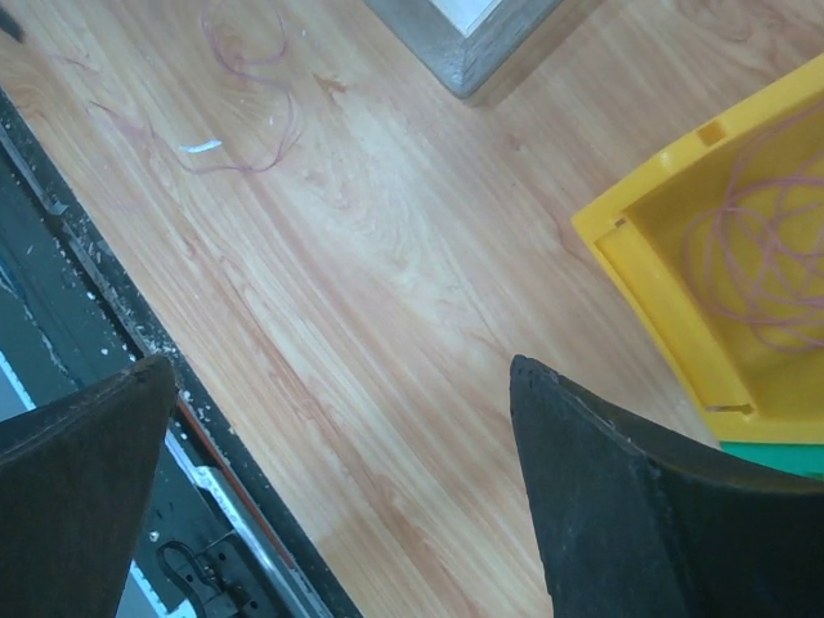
The yellow plastic bin near <823, 395> is positioned to the gripper's right.
Relative to the camera, the yellow plastic bin near <823, 395> sits at a depth of 209 mm.
